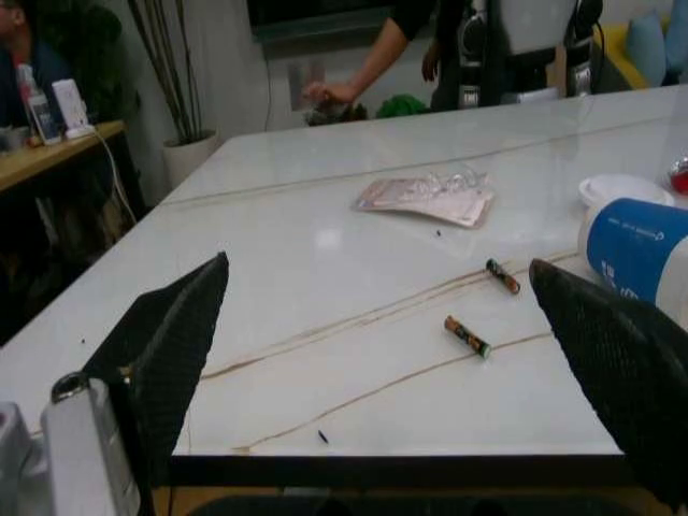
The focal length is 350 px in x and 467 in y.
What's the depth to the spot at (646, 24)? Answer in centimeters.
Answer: The spot at (646, 24) sits 184.2 centimeters from the camera.
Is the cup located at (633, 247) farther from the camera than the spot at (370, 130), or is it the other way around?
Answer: Of the cup located at (633, 247) and the spot at (370, 130), the camera is farther from the spot at (370, 130).
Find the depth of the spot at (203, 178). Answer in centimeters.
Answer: The spot at (203, 178) sits 69.8 centimeters from the camera.
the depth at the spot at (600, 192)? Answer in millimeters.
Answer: The spot at (600, 192) is at a depth of 401 millimeters.
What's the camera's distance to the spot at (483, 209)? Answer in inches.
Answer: The z-distance from the camera to the spot at (483, 209) is 18.2 inches.
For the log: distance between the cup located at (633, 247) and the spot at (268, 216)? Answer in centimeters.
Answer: The vector from the cup located at (633, 247) to the spot at (268, 216) has a length of 42.7 centimeters.
